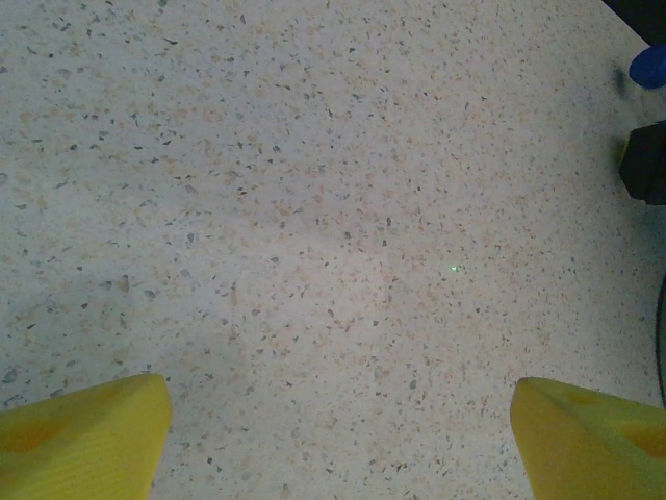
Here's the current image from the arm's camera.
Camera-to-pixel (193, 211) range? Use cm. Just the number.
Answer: 16.0
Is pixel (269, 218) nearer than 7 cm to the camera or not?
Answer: no
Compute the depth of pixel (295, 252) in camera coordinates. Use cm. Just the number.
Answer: 18.0
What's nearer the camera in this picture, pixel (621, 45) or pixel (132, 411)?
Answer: pixel (132, 411)
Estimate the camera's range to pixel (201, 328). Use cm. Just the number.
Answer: 15.6
